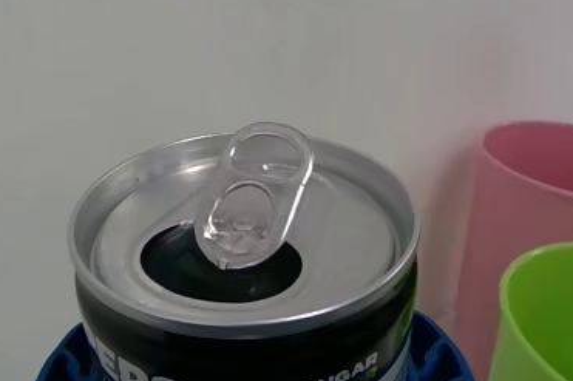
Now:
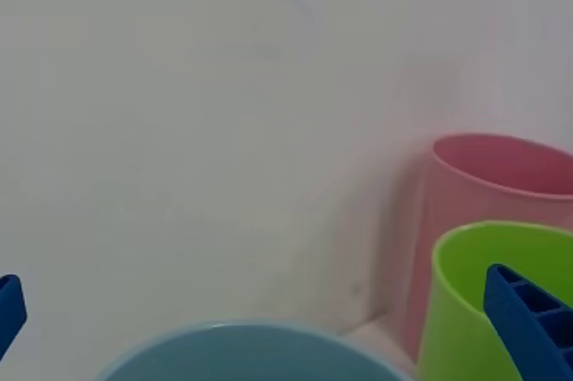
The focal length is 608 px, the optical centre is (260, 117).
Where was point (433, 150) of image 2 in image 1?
[483, 143]
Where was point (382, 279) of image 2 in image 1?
[426, 285]
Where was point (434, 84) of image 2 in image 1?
[484, 67]
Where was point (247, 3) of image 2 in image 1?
out of view
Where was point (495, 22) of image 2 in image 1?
out of view
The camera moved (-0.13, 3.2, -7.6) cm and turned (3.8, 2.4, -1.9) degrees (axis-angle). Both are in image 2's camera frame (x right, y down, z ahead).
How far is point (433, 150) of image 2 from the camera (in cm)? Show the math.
In image 1: (483, 143)
Lens distortion: small
With the camera's turn undone = (483, 143) rotated by (-3.8, -2.4, 1.9) degrees = (454, 190)
Shift in y = 190 - 150 = 40 px
Pixels from centre = 190 - 117 = 73 px
Depth = (focal length * move down - pixels from centre * move ahead) / shift = (608 * 3.2 - 73 * (-7.6)) / 40 = (1945.6 - (-554.8)) / 40 = 2500.4 / 40 = 62.5 cm
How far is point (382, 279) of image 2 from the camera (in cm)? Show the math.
In image 1: (426, 285)
Lens distortion: small
With the camera's turn undone = (426, 285) rotated by (-3.8, -2.4, 1.9) degrees = (396, 332)
Shift in y = 332 - 279 = 53 px
Pixels from centre = 332 - 117 = 215 px
Depth = (focal length * move down - pixels from centre * move ahead) / shift = (608 * 3.2 - 215 * (-7.6)) / 53 = (1945.6 - (-1634)) / 53 = 3579.6 / 53 = 67.5 cm
